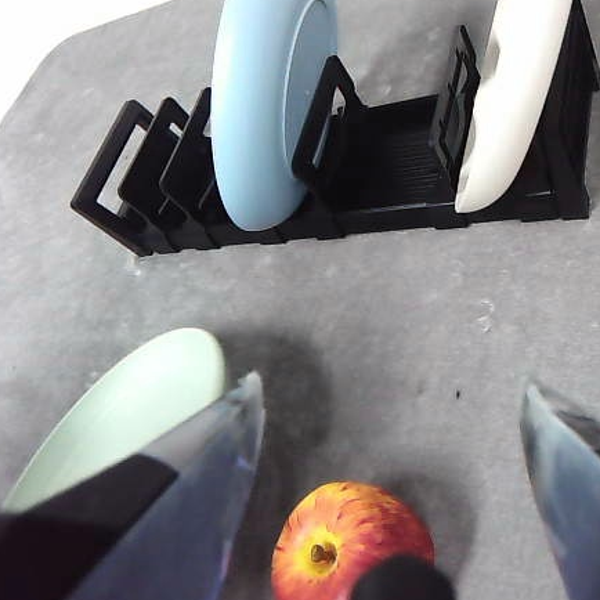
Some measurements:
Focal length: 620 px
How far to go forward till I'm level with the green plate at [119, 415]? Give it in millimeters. Projected onto the approach axis, the distance from the fingertips to the green plate at [119, 415] comes to 251 mm.
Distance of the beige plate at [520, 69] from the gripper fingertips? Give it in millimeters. The beige plate at [520, 69] lies roughly 182 mm from the fingertips.
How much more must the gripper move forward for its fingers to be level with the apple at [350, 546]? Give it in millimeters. Depth-wise, along the approach, the apple at [350, 546] lies in front of the fingers by 95 mm.
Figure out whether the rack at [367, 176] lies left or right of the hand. To line up with the rack at [367, 176], the gripper must shift left.
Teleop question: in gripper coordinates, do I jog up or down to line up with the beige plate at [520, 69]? In the end effector's frame, the vertical direction toward the beige plate at [520, 69] is up.
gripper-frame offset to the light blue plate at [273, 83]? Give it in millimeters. In the gripper's frame, the offset from the fingertips to the light blue plate at [273, 83] is 66 mm left, 47 mm up and 248 mm forward.
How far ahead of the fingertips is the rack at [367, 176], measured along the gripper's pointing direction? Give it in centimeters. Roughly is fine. Along the gripper's pointing direction, the rack at [367, 176] lies ahead of the fingertips by 36 cm.
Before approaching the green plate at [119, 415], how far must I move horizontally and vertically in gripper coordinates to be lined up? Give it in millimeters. The in-plane displacement from the gripper axis to the green plate at [119, 415] amounts to 186 mm left and 172 mm down.
